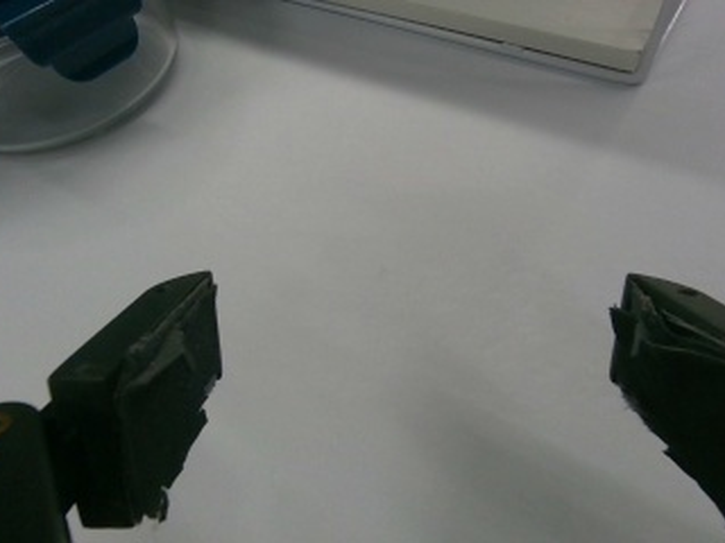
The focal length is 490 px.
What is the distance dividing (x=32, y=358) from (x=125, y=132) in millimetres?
116

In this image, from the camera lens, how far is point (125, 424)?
64 millimetres

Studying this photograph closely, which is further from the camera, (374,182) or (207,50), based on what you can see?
(207,50)

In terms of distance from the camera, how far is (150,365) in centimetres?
7.1

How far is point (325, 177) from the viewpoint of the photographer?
0.676 ft

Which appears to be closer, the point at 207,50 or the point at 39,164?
the point at 39,164

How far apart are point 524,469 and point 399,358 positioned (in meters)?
0.048

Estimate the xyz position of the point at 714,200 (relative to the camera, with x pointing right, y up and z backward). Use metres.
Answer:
(0.129, 0.026, -0.176)

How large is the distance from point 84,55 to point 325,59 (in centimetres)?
10.8

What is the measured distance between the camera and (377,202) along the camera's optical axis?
0.639ft

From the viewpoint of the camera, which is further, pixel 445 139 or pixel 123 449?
pixel 445 139

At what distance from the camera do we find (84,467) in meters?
0.065

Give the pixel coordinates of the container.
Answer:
[32, 78]

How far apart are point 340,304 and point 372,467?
5.5 centimetres

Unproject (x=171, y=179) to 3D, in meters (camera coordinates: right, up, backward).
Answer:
(-0.083, 0.040, -0.217)

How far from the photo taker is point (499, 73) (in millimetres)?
229

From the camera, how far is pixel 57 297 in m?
0.188

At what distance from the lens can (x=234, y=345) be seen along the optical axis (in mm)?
168
